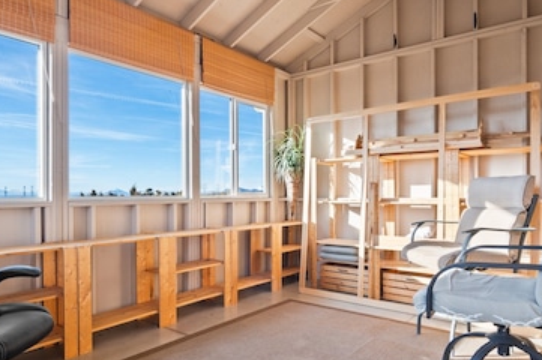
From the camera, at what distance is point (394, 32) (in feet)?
15.0

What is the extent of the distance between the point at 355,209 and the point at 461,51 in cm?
202

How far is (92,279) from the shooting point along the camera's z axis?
10.1ft

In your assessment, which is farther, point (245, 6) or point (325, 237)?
point (325, 237)

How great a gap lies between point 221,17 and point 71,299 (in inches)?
117

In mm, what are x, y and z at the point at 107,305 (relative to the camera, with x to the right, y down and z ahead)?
(-1349, 1037, 3252)

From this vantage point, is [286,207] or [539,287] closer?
[539,287]

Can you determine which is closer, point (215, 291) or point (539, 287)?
point (539, 287)

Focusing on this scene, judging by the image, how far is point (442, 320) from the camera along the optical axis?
3.33 meters

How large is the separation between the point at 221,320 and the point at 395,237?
2.08 meters

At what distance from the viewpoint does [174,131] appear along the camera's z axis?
12.9 feet

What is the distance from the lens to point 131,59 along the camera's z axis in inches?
136

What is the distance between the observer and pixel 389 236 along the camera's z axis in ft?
14.4

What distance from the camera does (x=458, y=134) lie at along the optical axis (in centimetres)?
368

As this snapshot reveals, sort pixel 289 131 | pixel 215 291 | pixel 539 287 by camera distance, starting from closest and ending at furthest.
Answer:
pixel 539 287 → pixel 215 291 → pixel 289 131

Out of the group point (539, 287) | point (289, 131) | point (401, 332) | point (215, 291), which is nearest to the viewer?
point (539, 287)

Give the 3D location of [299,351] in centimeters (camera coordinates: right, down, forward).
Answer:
(19, 118, 271)

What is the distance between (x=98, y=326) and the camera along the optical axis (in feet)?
9.31

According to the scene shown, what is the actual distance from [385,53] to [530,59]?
1416 millimetres

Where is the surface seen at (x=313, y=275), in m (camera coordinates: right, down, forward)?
(0.47, 1.08, 4.49)

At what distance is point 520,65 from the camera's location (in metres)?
3.85

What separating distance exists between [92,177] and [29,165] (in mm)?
471

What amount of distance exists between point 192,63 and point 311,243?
2301mm
